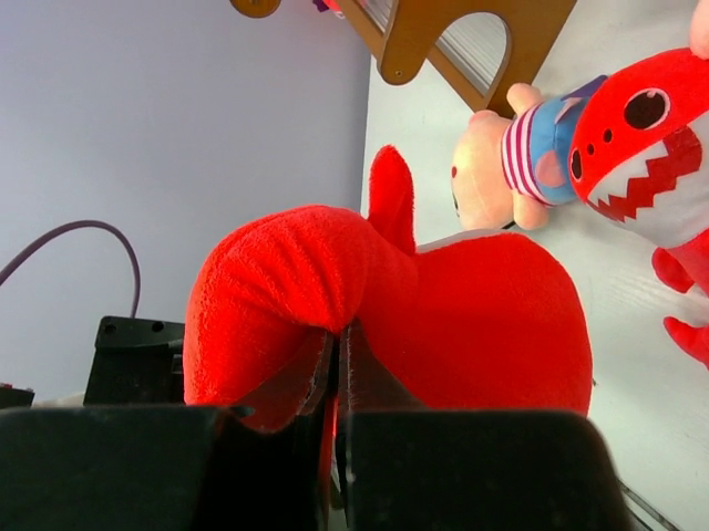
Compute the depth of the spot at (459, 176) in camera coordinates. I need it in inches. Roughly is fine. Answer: About 16 in from the camera.
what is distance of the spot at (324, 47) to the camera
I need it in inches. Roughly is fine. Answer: 31 in or so.
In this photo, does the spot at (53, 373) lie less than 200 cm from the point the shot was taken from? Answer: yep
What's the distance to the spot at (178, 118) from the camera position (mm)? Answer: Its depth is about 734 mm.
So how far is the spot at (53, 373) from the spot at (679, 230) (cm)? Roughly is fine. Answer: 96 cm or so.
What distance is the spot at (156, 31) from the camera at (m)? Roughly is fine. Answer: Its depth is about 0.68 m.
